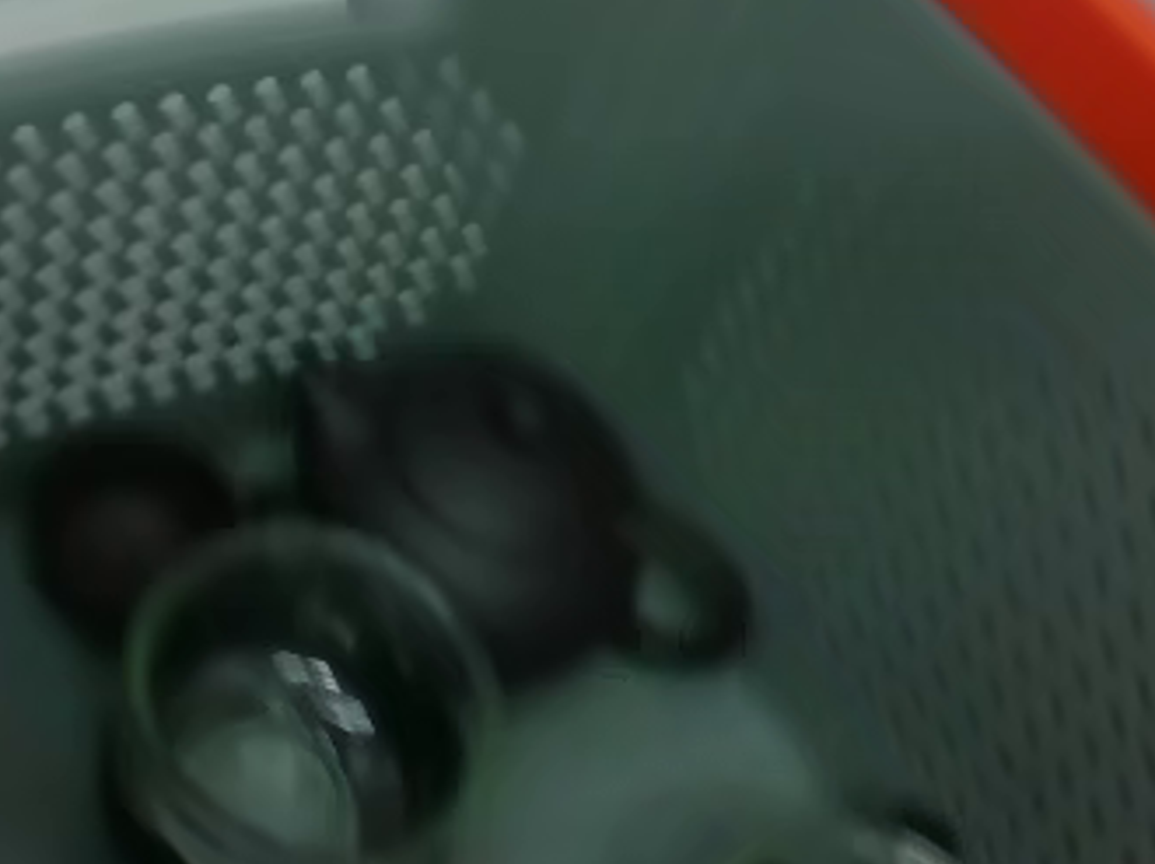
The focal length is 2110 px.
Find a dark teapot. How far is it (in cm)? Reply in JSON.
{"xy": [460, 452], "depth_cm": 45.8}
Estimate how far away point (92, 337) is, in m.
0.438
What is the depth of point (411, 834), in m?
0.422
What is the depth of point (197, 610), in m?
0.430
